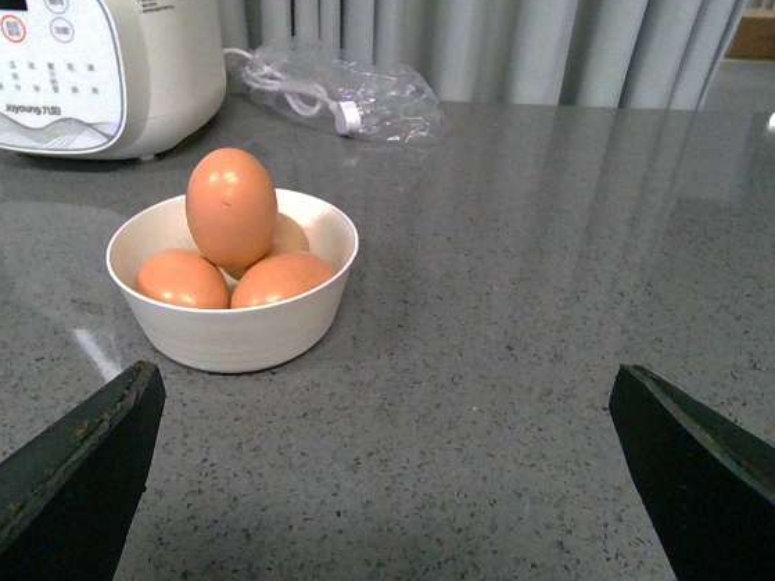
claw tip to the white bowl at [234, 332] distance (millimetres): 134
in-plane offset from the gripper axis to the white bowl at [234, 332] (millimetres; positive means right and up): [-48, -71]
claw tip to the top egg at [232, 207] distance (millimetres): 158
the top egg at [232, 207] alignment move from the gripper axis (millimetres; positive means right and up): [-53, -34]
